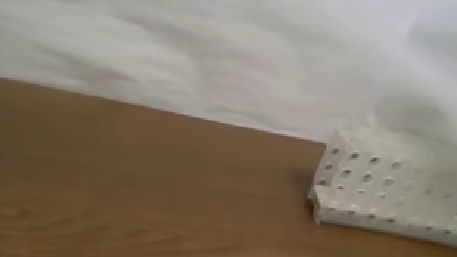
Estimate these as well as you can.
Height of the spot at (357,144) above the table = 8.5 cm.
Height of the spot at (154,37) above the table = 9.0 cm.
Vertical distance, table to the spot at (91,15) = 9.9 cm.
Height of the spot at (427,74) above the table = 12.4 cm.
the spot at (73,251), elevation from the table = 0.0 cm.
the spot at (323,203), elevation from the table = 1.8 cm.
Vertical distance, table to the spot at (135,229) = 0.0 cm.
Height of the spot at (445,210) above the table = 3.4 cm.
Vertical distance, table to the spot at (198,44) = 9.3 cm.
